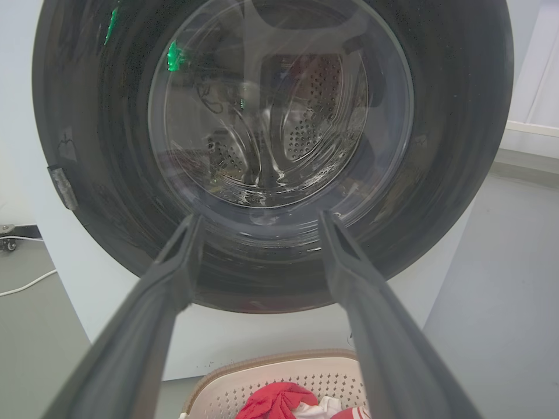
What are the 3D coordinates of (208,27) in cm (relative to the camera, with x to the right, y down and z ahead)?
(-7.2, -18.5, 27.9)

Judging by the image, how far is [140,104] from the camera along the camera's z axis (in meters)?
0.292

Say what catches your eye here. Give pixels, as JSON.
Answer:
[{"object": "washing machine door", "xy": [276, 116]}]

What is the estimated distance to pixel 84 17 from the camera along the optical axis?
0.224 m

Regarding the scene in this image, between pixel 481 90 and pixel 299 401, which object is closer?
pixel 481 90

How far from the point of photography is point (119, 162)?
0.983 ft

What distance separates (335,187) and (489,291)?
658mm

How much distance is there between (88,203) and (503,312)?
0.919m

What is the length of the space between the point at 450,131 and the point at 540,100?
70.40 inches

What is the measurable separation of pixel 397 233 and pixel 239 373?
1.021ft

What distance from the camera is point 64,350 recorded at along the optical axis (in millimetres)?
609

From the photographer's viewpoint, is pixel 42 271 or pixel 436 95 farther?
pixel 42 271

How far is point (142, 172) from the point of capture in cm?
32.0

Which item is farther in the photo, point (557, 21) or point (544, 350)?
point (557, 21)

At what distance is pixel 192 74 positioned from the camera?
30.8cm

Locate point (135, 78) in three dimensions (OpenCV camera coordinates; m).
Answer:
(-0.143, -0.130, 0.274)

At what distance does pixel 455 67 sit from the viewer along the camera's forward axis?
286 mm

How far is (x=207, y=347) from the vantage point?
0.493m
